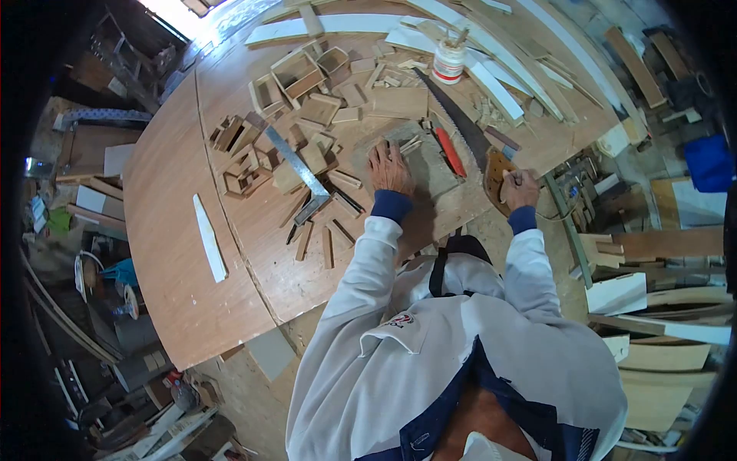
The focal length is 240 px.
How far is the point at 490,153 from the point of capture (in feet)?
1.622

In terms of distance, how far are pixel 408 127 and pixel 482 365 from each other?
49.4 centimetres

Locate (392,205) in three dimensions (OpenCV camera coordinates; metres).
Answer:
(0.022, -0.066, 0.467)

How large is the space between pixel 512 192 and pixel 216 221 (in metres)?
0.797

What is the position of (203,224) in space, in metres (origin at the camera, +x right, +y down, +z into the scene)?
(-0.577, -0.046, 0.604)

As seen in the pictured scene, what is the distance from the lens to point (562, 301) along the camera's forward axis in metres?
1.254

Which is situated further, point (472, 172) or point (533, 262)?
point (472, 172)

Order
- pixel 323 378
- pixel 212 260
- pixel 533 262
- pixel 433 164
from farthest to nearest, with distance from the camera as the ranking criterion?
pixel 212 260 > pixel 433 164 > pixel 533 262 > pixel 323 378

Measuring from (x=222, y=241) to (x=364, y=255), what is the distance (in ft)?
1.627

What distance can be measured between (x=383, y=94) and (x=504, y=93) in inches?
12.84

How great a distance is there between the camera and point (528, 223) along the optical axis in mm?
419

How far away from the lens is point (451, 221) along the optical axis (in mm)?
535

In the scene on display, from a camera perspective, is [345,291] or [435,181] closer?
[345,291]

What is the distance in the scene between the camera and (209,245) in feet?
1.962

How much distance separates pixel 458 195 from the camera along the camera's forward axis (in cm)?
53.5

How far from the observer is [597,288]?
1.120 m

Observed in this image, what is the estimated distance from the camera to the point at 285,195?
57.1 cm

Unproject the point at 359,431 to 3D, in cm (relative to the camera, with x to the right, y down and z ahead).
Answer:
(-2.0, 17.7, 16.3)

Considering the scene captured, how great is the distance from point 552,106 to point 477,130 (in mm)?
259

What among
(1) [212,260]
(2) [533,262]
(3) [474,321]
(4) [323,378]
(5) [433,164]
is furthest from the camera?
(1) [212,260]

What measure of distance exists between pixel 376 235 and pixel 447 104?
39.1 centimetres

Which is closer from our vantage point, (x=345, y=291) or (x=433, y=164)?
(x=345, y=291)

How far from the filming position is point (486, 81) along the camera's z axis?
0.477 m
